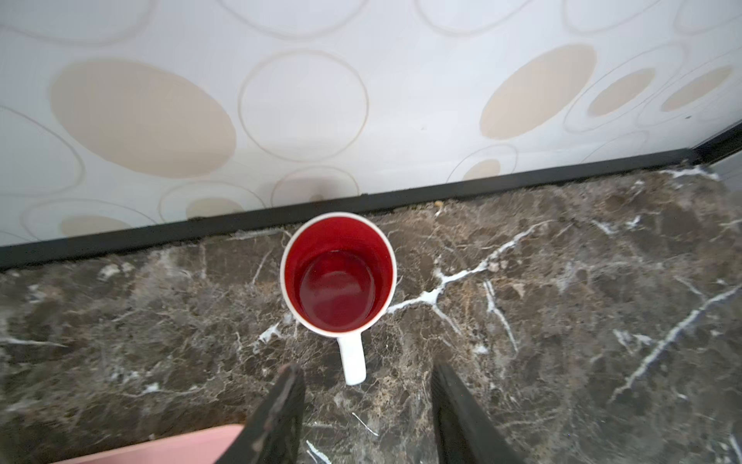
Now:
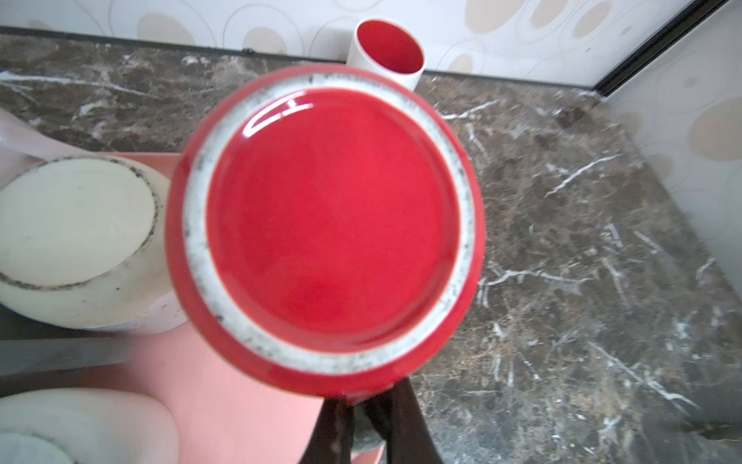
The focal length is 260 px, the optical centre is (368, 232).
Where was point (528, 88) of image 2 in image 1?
[585, 189]
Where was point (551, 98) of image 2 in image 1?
[624, 198]
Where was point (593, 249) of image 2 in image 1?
out of view
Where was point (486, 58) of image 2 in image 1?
[519, 156]
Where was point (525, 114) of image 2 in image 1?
[579, 240]
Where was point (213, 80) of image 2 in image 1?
[133, 296]
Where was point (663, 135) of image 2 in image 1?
out of view
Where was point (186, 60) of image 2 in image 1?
[104, 273]
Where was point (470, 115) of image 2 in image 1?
[490, 264]
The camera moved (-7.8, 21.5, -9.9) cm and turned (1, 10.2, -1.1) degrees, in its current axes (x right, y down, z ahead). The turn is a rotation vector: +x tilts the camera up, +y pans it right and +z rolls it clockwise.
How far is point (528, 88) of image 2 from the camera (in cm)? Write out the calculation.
In image 1: (585, 189)
Lens distortion: small, but non-square pixels can throw off triangulation
Depth by eye ~ 49.6 cm
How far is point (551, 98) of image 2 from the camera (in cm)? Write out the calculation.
In image 1: (624, 198)
Lens distortion: small, but non-square pixels can throw off triangulation
Depth by eye ~ 50.7 cm
